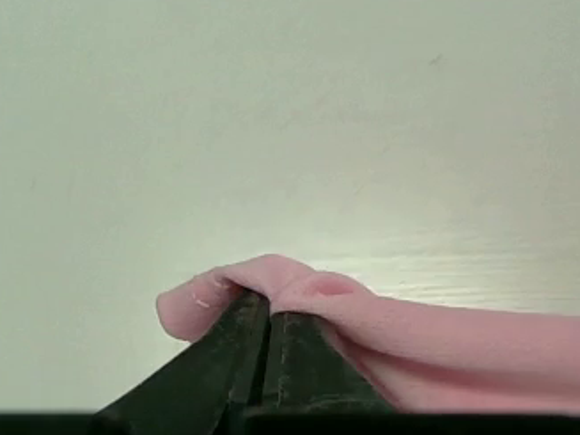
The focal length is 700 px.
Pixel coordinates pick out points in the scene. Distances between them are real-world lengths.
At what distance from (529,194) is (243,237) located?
185mm

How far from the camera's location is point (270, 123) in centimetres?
46.6

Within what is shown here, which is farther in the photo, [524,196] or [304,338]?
[524,196]

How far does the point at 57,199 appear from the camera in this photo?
0.456m

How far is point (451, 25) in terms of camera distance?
0.484m

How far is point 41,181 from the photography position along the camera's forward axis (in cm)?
45.9

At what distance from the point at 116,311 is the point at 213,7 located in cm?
22.1

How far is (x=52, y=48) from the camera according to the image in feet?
1.601

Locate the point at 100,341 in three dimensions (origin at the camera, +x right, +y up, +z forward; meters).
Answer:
(-0.116, -0.076, 0.428)

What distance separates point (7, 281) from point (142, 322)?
0.091 m

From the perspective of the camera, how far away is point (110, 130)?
46.9cm

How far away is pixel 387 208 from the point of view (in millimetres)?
447

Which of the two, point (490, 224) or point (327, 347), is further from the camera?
point (490, 224)

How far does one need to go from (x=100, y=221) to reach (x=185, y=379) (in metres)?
0.375

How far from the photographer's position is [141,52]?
1.591ft

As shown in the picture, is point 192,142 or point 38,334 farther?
point 192,142

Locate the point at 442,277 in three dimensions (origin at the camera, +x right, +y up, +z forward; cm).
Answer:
(9.5, -3.7, 43.1)

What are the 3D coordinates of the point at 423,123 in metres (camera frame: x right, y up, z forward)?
(0.089, 0.062, 0.463)

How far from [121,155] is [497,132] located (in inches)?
9.82

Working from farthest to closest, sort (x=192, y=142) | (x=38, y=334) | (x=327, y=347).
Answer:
(x=192, y=142)
(x=38, y=334)
(x=327, y=347)

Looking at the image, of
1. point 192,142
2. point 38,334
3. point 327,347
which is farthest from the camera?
point 192,142

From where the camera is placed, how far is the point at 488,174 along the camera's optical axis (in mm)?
450

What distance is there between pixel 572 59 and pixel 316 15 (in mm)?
179
